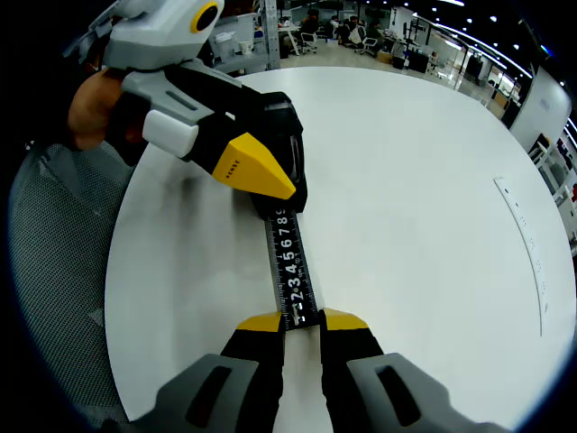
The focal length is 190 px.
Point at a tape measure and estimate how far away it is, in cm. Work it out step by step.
Position in the image: (291, 277)
Endpoints: (272, 272), (307, 264)
Span in the image = √((307 - 272)² + (272 - 264)²) = 36 px
Real span ≈ 2.4 cm
Distance = focal length × real span / span in the image = 190 × 2.4 / 36 = 12.7 cm
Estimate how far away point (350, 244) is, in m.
0.150
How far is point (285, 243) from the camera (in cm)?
13.7
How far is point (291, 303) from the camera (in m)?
0.114
